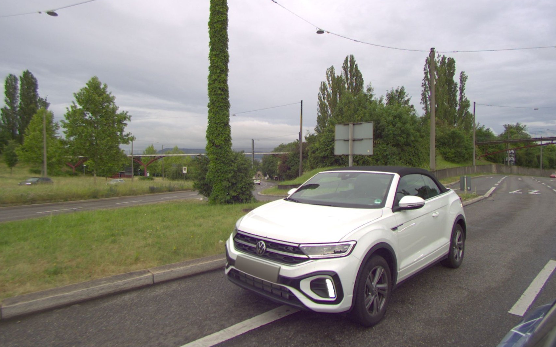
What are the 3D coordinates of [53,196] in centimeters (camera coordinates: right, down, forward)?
(-1515, 149, 2120)

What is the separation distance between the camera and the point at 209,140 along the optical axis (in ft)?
52.1

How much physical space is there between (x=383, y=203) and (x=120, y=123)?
101 feet

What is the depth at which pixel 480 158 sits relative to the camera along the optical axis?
224ft

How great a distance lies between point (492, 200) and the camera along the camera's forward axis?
1518 cm

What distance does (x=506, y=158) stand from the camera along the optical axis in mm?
79117

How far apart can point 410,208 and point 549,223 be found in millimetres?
7836

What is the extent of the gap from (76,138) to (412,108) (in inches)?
1437

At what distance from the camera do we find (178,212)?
35.6ft

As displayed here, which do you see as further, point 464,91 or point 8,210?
point 464,91

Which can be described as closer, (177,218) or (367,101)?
(177,218)

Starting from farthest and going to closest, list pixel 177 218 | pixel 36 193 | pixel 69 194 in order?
1. pixel 69 194
2. pixel 36 193
3. pixel 177 218

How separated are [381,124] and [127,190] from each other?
87.6 ft

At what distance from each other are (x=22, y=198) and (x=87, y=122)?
13.4m

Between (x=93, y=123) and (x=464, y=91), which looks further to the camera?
(x=464, y=91)

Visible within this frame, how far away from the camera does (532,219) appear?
9971mm

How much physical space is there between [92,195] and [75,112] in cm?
863

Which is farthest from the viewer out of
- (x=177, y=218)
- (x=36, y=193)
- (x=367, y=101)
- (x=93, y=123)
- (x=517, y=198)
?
(x=367, y=101)

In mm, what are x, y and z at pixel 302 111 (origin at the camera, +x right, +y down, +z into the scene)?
(3328, -8216, 44605)

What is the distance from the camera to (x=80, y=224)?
30.3 ft

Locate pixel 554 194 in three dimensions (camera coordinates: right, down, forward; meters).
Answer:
(15.24, 1.10, 18.89)

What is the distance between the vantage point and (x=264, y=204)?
164 inches

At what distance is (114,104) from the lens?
32.7 m
